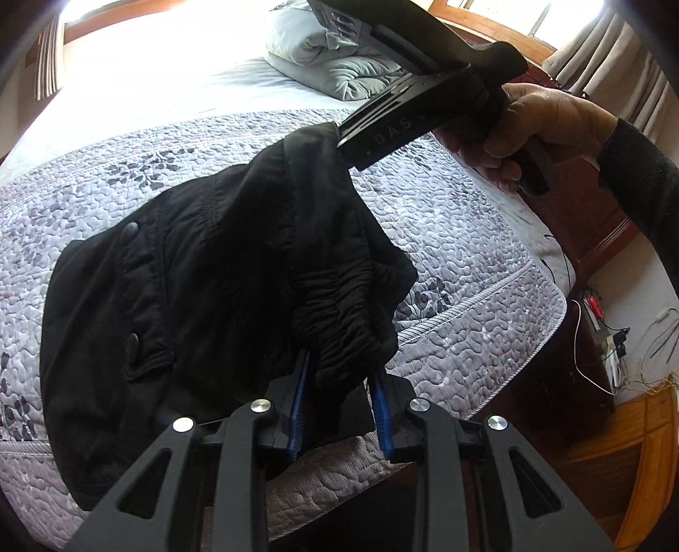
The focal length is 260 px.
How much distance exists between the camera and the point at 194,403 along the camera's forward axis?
0.134 meters

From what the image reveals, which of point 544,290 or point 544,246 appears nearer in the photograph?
point 544,290

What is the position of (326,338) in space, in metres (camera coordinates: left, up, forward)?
(0.005, -0.021, 0.107)

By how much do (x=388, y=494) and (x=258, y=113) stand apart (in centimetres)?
79.8

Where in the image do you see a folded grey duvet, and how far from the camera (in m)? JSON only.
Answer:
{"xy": [335, 63], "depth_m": 0.658}

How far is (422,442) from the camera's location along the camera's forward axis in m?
0.064

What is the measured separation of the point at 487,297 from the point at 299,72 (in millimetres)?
976

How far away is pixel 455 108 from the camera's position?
0.313 feet

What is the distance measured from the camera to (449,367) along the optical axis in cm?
31.8

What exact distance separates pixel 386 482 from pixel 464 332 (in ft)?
0.792

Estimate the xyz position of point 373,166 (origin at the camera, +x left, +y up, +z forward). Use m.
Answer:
(-0.072, 0.259, 0.509)

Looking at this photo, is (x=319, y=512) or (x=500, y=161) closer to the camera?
(x=500, y=161)

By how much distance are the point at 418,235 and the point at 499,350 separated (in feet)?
0.788

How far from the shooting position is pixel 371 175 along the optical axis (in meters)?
0.487

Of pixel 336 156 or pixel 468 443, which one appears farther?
pixel 336 156

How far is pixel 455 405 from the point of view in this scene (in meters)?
0.291

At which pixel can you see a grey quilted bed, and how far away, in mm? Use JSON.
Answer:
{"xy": [458, 237], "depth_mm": 460}

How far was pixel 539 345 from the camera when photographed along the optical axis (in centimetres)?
42.5

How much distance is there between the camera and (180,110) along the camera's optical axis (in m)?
0.481
